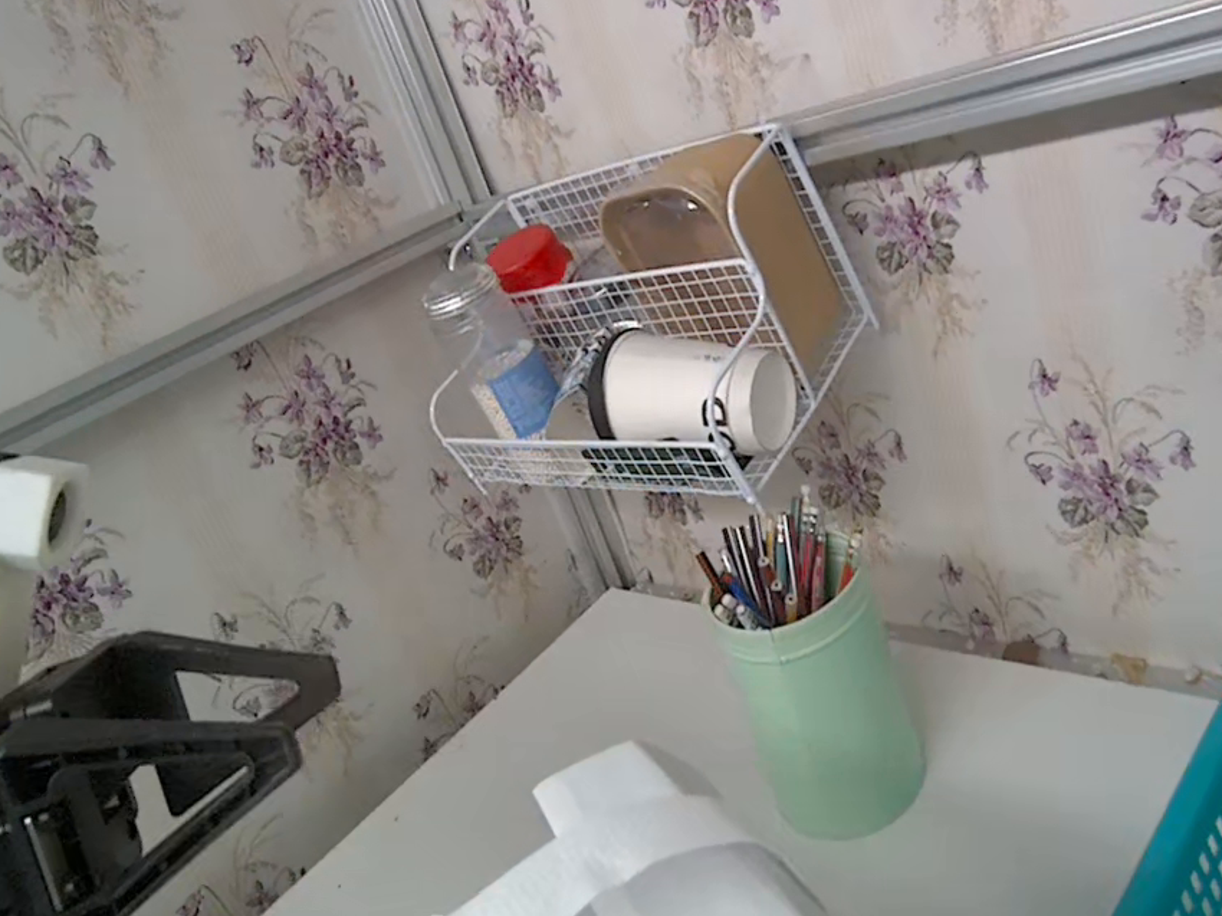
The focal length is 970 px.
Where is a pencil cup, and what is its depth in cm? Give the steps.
Location: (830, 716)
Edge pixels: (756, 742), (902, 693)
Apparent span = √((902 − 756)² + (742 − 693)²) = 154 px
True span ≈ 9.6 cm
Distance from the camera = focal length × true span ÷ apparent span = 970 × 9.6 ÷ 154 = 60.5 cm
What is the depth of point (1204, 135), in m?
0.536
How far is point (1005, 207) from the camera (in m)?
0.624
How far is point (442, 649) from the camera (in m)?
0.926
